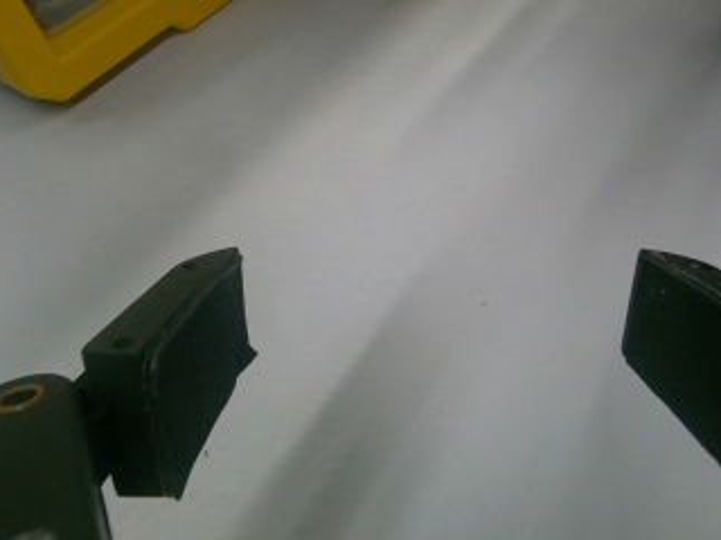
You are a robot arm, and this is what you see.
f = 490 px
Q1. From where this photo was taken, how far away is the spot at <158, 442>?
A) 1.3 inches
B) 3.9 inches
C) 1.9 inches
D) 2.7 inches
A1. D)

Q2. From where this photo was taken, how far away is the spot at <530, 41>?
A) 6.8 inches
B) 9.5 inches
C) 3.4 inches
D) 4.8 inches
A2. B)

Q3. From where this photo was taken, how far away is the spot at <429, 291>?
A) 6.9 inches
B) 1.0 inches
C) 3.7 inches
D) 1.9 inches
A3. A)

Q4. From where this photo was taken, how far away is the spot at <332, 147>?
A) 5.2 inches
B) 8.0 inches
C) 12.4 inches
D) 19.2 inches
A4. B)

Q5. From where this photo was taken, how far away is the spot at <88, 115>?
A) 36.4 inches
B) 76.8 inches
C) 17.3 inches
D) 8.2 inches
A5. D)

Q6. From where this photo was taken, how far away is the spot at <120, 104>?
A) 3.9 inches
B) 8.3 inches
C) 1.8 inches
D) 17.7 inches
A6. B)

